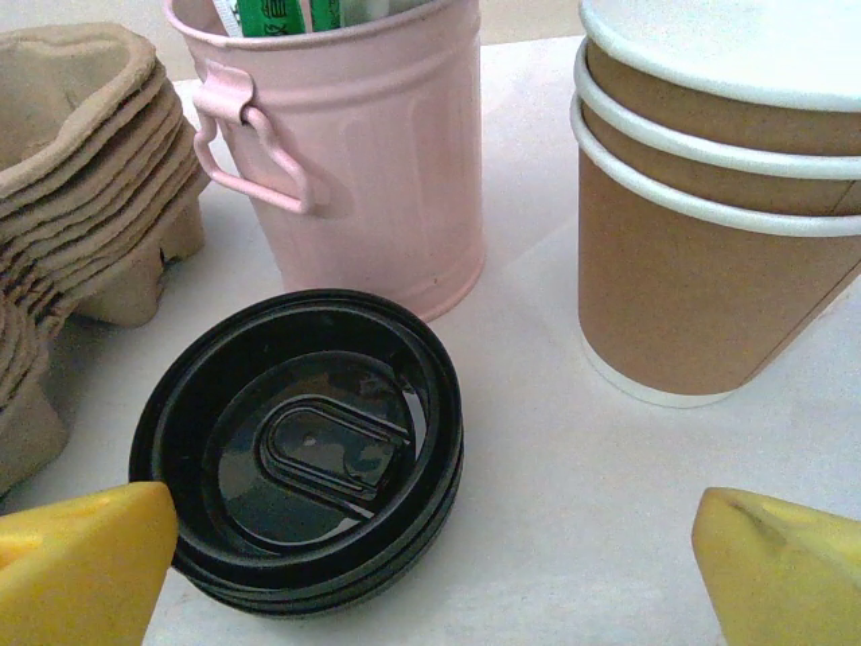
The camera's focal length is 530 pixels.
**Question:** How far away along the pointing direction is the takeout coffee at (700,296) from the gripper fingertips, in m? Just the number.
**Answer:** 0.051

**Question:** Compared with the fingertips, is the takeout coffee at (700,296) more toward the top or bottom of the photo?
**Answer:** Top.

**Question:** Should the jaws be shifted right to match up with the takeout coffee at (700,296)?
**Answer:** Yes.

